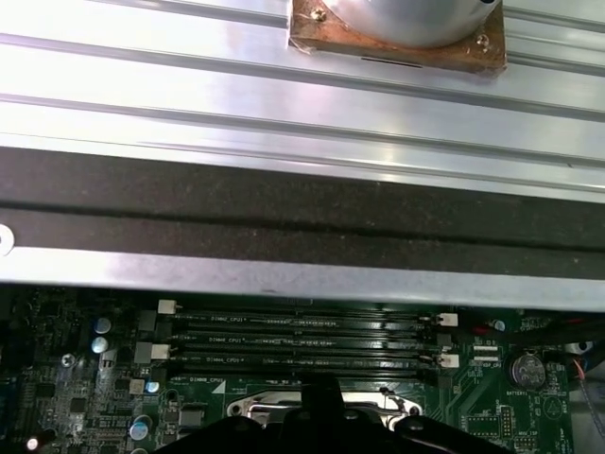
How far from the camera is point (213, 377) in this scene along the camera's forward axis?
0.187 meters

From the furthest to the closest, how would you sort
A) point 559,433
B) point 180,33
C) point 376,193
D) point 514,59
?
point 514,59
point 180,33
point 559,433
point 376,193

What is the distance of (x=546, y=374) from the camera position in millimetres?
215

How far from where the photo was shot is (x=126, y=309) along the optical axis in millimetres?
188

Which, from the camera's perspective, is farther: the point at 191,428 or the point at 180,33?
the point at 180,33

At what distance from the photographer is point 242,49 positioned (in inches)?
9.84

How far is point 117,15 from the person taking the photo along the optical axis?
24.3cm

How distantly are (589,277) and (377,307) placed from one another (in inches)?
5.76

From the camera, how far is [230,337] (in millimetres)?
192

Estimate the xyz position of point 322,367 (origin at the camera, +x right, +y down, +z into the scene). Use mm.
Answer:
(10, 71, 195)

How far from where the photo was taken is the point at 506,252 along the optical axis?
2.39 inches

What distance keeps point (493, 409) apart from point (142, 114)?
27.1 centimetres

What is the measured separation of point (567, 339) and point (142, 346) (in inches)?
8.72

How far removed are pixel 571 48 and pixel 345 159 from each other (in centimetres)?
21.2

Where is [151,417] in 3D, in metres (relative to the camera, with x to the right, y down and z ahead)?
(-0.073, 0.090, 0.180)

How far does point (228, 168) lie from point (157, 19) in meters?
0.247

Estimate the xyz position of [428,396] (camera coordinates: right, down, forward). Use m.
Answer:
(0.068, 0.090, 0.202)

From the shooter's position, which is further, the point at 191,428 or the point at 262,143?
the point at 262,143

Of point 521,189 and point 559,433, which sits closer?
point 559,433

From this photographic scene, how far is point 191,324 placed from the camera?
0.189m

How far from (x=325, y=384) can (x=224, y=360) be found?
74 mm

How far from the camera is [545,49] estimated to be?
0.944 ft

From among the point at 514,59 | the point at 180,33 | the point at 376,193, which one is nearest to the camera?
the point at 376,193
